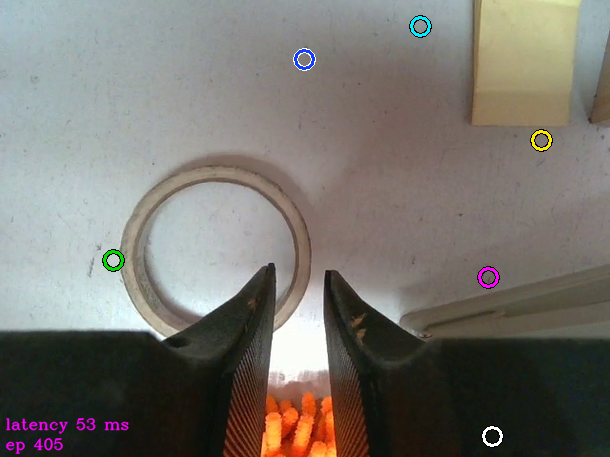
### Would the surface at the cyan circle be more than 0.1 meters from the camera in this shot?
yes

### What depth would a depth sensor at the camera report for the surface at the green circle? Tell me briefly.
Roughly 0.193 meters from the viewpoint.

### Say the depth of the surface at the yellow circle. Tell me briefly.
Estimated at 0.195 meters.

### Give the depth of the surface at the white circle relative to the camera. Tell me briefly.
Around 0.030 meters.

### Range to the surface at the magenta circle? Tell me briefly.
Around 0.200 meters.

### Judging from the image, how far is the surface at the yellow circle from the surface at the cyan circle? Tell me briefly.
roughly 0.086 meters

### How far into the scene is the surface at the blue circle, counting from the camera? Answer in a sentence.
It's about 0.189 meters away.

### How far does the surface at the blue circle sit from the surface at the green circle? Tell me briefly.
Estimated: 0.141 meters.

